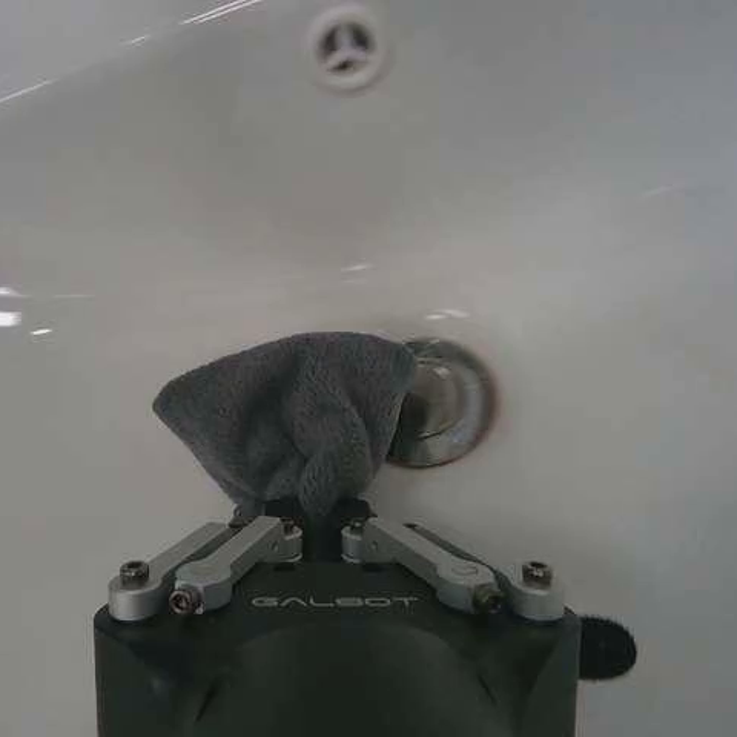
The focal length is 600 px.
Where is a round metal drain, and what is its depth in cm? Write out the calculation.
Position in the image: (347, 46)
Edge pixels: (312, 60), (383, 35)
Size in the image = sqrt((383 - 312)^2 + (60 - 35)^2) = 75 px
Physical size ≈ 2.5 cm
Depth = focal length * physical size / size in the image = 600 * 2.5 / 75 = 20.0 cm
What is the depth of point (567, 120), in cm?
20.5
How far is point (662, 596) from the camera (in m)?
0.198
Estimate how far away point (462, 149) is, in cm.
21.8
